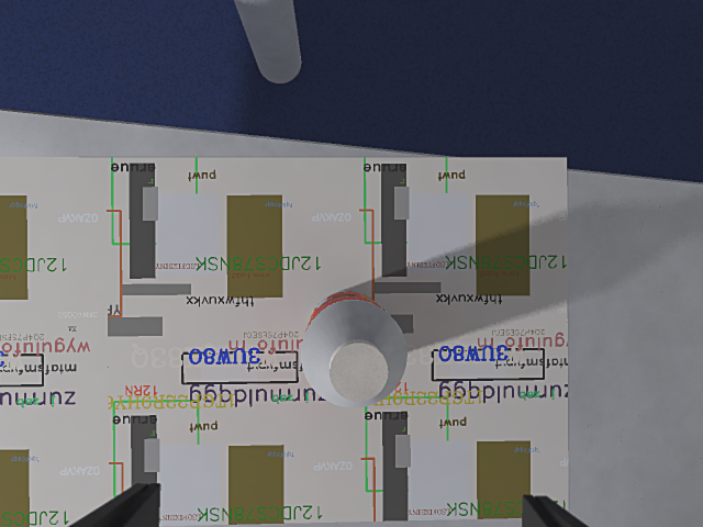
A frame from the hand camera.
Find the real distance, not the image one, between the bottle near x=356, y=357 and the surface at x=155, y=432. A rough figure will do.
Roughly 26 cm.
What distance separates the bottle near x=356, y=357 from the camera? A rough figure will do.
Roughly 30 cm.
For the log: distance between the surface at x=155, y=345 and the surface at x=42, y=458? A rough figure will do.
Roughly 13 cm.
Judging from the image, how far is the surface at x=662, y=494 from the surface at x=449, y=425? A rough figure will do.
Roughly 19 cm.
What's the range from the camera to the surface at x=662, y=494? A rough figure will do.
Roughly 50 cm.
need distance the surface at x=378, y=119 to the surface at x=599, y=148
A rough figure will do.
Roughly 47 cm.
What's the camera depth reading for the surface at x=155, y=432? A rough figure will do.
Roughly 48 cm.
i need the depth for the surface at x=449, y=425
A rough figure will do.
Roughly 49 cm.
